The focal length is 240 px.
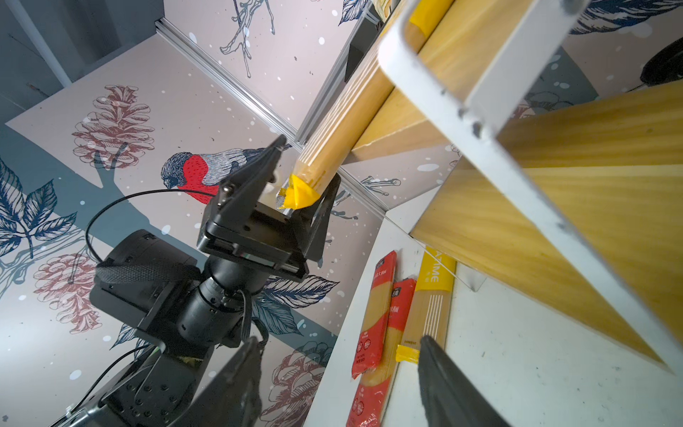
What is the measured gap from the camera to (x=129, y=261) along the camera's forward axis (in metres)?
0.212

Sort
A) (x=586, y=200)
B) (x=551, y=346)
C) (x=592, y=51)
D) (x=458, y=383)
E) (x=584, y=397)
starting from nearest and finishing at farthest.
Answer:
(x=458, y=383) → (x=586, y=200) → (x=584, y=397) → (x=551, y=346) → (x=592, y=51)

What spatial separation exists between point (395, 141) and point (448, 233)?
0.235 metres

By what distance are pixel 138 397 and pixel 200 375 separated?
0.154ft

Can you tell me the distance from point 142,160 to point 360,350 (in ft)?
2.363

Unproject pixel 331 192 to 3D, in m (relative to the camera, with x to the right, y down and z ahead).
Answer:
(-0.008, -0.015, 0.220)

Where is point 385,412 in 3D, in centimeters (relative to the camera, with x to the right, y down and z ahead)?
(7.9, 33.7, 42.5)

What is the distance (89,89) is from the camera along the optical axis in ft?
2.085

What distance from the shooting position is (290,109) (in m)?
0.800

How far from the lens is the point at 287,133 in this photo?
33.07 inches

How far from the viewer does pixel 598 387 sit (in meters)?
0.241

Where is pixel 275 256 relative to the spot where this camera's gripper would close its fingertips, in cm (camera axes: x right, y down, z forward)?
(-5.6, -1.3, 11.5)

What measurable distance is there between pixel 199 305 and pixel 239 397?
18.4 centimetres

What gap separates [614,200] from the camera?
177 mm

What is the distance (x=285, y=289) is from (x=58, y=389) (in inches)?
18.91

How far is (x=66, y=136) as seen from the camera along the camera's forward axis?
0.589 m

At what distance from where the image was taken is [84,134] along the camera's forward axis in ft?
1.987

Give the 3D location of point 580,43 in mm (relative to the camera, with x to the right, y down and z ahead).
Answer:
(410, -267, 409)

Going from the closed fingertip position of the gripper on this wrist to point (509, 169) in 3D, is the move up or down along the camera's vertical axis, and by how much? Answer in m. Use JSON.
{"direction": "up", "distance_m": 0.059}

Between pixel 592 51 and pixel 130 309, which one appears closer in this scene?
pixel 130 309

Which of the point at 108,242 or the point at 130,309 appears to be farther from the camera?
the point at 108,242

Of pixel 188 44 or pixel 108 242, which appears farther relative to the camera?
pixel 188 44

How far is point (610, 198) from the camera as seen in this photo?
18.0 cm

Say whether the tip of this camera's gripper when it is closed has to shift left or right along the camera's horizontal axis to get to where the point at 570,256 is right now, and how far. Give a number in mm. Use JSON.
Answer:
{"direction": "right", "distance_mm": 68}

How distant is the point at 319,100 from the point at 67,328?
0.755 meters

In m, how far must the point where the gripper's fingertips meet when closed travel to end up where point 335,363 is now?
0.625

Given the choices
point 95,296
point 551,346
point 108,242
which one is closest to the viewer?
point 95,296
